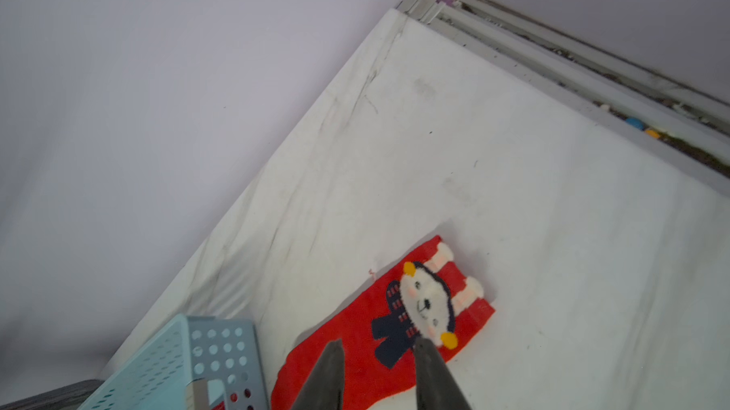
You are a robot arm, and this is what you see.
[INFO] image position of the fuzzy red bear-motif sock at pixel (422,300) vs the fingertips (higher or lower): higher
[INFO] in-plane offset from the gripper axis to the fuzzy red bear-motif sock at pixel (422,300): right by 3.7 centimetres, then down by 8.1 centimetres
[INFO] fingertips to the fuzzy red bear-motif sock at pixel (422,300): 13.7 centimetres
